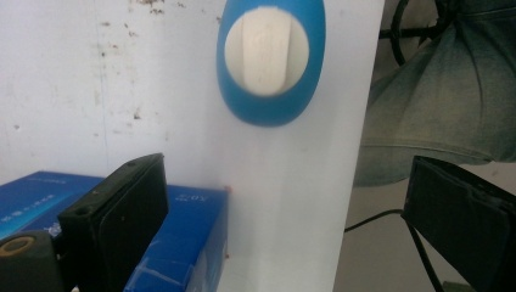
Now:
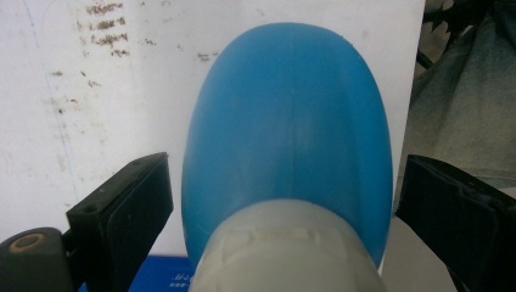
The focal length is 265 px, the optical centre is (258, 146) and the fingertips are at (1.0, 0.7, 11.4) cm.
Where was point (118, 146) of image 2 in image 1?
[145, 87]
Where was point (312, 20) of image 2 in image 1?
out of view
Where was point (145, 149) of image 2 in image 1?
[167, 91]
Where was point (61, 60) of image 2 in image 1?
[110, 13]
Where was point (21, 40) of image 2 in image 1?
out of view
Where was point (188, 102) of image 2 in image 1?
[205, 55]
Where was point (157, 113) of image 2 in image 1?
[180, 62]
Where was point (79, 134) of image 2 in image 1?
[115, 74]
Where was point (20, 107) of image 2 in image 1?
[71, 49]
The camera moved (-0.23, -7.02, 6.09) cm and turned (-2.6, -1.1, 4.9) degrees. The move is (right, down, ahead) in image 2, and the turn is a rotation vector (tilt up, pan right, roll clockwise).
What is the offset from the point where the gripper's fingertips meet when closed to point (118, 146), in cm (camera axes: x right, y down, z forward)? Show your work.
Match in image 1: (145, 87)
Lens distortion: small
Without the rotation = (145, 87) rotated by (2.6, 1.1, -4.9) degrees = (145, 85)
Parallax in y = 85 - 146 = -61 px
Pixels from centre = 85 - 146 = -61 px
Depth = (focal length * move down - pixels from centre * move ahead) / parallax = (265 * (-7.02) - (-61) * 6.09) / (-61) = (-1860.3 - (-371.49)) / (-61) = -1488.81 / (-61) = 24.4 cm
Right of the camera = (x - centre x) * depth / focal length = (118 - 258) * 24.4 / 265 = -12.9 cm
Down from the camera = (y - centre y) * depth / focal length = (146 - 146) * 24.4 / 265 = 0.0 cm
Offset = (right, down, depth) - fingertips = (-12.9, 0.0, 24.4) - (1.0, 0.7, 11.4) = (-13.9, -0.7, 13.0) cm
Would the fingertips close on that exact spot? no
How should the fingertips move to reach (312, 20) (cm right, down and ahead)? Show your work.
Match in image 1: out of view, so can't triangulate
Depth: about 19.5 cm
Right of the camera = (x - centre x) * depth / focal length = (312 - 258) * 19.5 / 265 = 4.0 cm
Down from the camera = (y - centre y) * depth / focal length = (20 - 146) * 19.5 / 265 = -9.3 cm
Offset = (right, down, depth) - fingertips = (4.0, -9.3, 19.5) - (1.0, 0.7, 11.4) = (3.0, -10.0, 8.1) cm
Would the fingertips close on that exact spot? no
